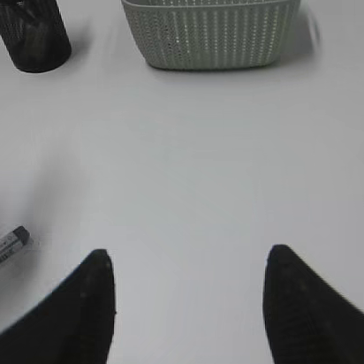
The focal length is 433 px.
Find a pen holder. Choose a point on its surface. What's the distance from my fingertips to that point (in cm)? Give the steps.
Where the fingertips would meet: pixel (191, 282), depth ≈ 12.1 cm
Pen holder: pixel (28, 32), depth ≈ 50.5 cm
Ahead = object depth − fingertip depth = 50.5 − 12.1 = 38.4 cm
Right of the fingertips ≈ -19.1 cm
Down from the fingertips ≈ -21.0 cm
Straight-line distance = √(ahead² + right² + down²) = √(38.4² + (-19.1)² + (-21.0)²) = 47.8 cm
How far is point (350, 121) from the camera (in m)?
0.455
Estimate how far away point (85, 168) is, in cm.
43.9
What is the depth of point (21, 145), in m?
0.464
